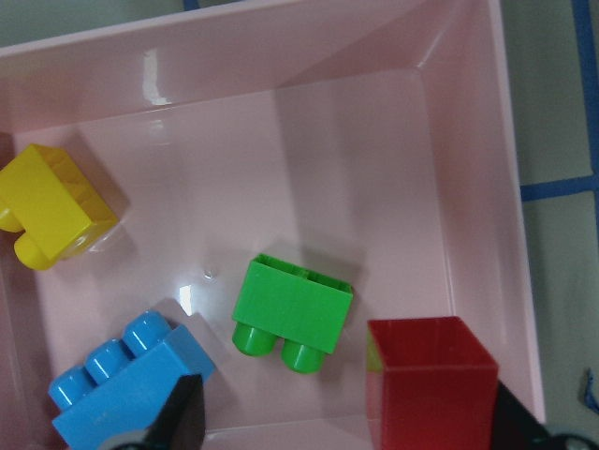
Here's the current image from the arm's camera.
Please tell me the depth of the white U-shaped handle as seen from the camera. The camera can't see the white U-shaped handle from here.
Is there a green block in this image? yes
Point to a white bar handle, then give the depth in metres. I can't find the white bar handle in this picture.
